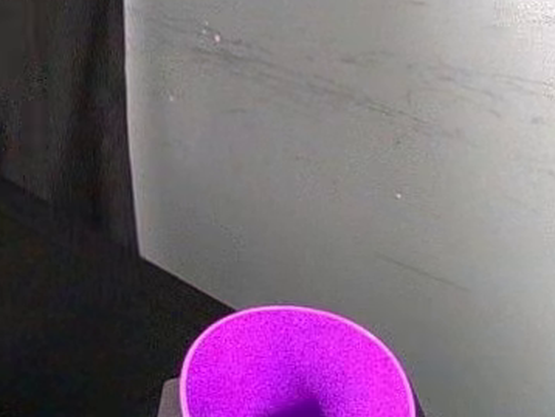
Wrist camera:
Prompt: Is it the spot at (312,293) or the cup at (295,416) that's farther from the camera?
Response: the spot at (312,293)

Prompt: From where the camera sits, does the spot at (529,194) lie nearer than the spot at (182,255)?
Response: Yes

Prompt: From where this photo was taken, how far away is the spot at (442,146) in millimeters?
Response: It's roughly 731 mm from the lens.

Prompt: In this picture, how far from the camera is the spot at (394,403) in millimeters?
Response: It's 150 mm away.

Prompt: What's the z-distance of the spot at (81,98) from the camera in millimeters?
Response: Roughly 930 mm.

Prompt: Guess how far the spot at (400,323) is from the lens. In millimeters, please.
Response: Maybe 843 mm.

